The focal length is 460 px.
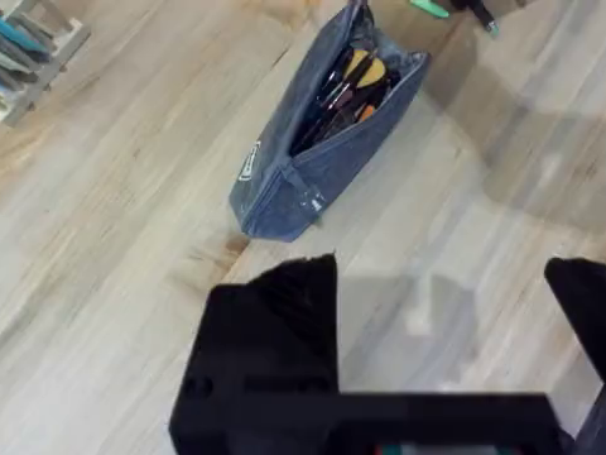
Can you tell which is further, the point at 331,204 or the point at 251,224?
the point at 331,204

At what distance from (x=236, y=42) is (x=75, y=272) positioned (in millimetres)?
281

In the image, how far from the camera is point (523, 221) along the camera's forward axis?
1.476 ft

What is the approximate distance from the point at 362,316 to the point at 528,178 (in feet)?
0.728

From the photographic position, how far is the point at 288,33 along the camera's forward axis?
1.620 ft

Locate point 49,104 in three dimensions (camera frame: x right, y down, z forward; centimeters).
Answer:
(-25.3, -12.4, 48.5)

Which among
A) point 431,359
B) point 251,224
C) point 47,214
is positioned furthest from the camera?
point 47,214

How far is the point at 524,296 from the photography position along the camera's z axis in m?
0.436

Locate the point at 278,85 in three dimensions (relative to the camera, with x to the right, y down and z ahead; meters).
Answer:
(-0.025, -0.147, 0.483)

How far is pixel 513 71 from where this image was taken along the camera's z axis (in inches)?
18.91

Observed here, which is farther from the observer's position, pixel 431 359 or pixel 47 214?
pixel 47 214

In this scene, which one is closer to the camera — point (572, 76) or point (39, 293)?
point (39, 293)

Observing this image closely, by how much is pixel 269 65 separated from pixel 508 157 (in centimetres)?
26.7

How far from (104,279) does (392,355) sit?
281 millimetres

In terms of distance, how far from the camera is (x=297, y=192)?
382mm

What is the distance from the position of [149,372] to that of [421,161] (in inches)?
13.01

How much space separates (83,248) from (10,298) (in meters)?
0.078

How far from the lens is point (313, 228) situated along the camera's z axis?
454 millimetres

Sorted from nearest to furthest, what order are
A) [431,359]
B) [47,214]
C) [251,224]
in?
[251,224] < [431,359] < [47,214]

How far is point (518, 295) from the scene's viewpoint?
17.17 inches

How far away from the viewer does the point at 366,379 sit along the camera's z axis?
0.426 meters

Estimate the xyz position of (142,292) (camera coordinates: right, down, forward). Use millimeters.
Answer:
(-151, 61, 446)

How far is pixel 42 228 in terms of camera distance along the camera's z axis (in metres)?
0.460
